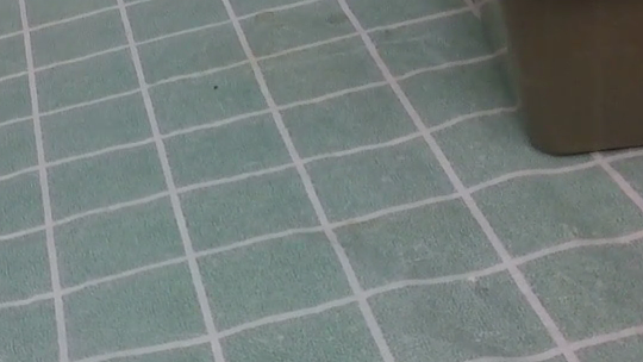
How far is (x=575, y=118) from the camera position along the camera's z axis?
36.9cm

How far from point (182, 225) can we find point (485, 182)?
4.09 inches

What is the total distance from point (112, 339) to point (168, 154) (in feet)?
0.331

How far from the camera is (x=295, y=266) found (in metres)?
0.353

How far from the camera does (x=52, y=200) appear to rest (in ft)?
1.300

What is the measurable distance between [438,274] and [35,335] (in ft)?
0.427

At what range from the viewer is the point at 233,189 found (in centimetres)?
39.0

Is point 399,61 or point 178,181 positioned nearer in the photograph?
point 178,181

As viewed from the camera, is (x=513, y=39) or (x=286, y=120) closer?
(x=513, y=39)

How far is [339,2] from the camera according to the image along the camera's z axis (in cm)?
49.3

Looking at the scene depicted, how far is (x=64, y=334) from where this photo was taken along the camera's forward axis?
33.6cm

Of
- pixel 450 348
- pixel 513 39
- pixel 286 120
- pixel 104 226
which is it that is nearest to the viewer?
pixel 450 348

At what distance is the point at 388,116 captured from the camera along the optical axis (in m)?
0.419

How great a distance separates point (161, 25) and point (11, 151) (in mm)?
104

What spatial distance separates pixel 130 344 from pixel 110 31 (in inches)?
8.27

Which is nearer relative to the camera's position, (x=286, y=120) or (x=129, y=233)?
(x=129, y=233)

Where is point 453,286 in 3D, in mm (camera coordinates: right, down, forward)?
(40, 33, 339)

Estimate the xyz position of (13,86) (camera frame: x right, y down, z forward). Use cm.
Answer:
(-13.5, -4.3, 46.8)

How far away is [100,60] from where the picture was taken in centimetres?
47.7

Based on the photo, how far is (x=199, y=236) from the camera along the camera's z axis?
1.216 ft

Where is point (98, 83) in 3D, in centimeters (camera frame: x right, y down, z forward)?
(-9.6, -4.2, 46.2)

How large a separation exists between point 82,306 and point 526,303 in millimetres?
139

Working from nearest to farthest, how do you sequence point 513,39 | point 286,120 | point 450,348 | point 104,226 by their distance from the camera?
point 450,348, point 513,39, point 104,226, point 286,120
